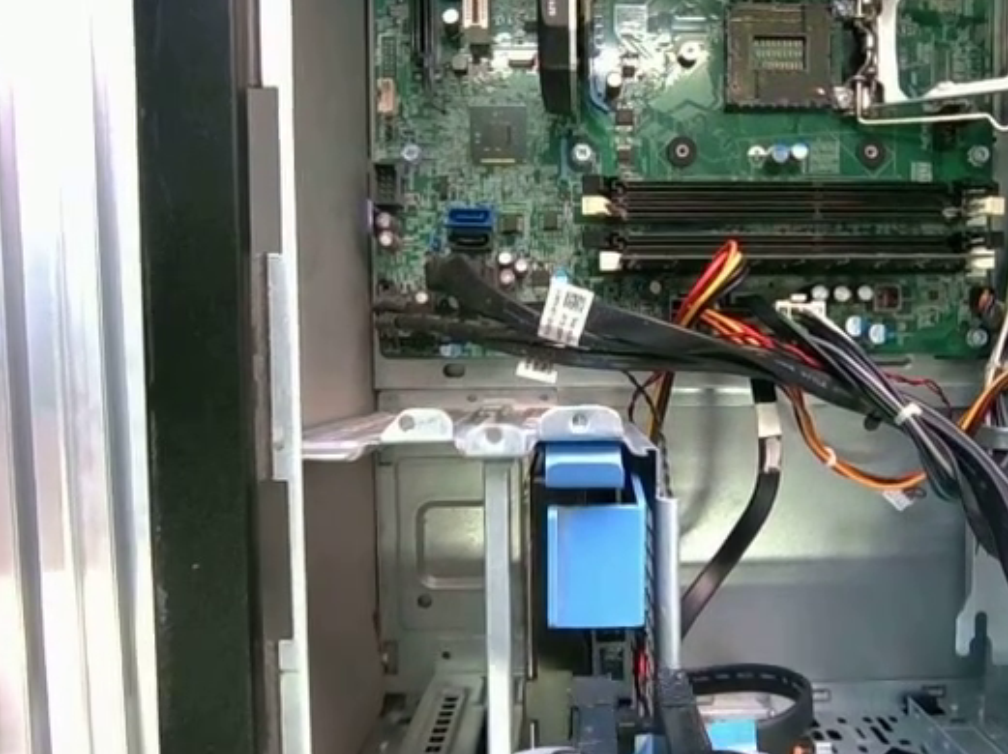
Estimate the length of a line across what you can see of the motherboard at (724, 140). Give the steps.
Actual size ≈ 24.2 cm
Edge pixels: (374, 140), (991, 140)
Size in pixels = 991 - 374 = 617 px
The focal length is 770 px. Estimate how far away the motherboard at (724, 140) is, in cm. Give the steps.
Depth = focal length × actual size / size in pixels = 770 × 24.2 / 617 = 30.2 cm
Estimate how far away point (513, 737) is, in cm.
16.9
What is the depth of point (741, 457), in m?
0.32
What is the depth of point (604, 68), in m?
0.30
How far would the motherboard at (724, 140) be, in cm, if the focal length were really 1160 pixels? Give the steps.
Depth = focal length × actual size / size in pixels = 1160 × 24.2 / 617 = 45.5 cm
